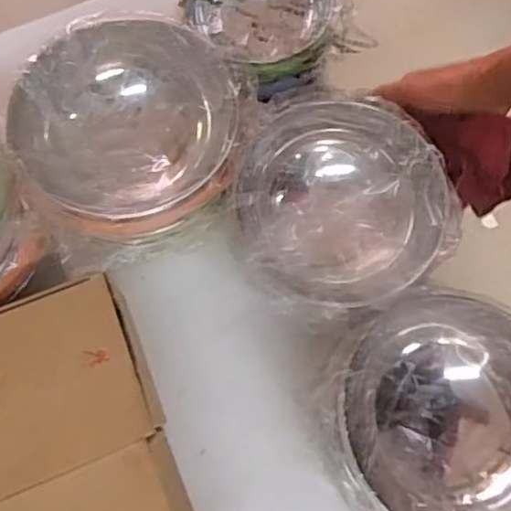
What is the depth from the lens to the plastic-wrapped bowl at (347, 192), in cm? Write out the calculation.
Edges: (233, 208), (462, 208)
Physical span parallel to the image plane ≈ 17.0 cm
Span in pixels = 462 − 233 = 229 px
Focal length ≈ 610 px
Distance = focal length × physical span / span in pixels = 610 × 17.0 / 229 = 45.3 cm
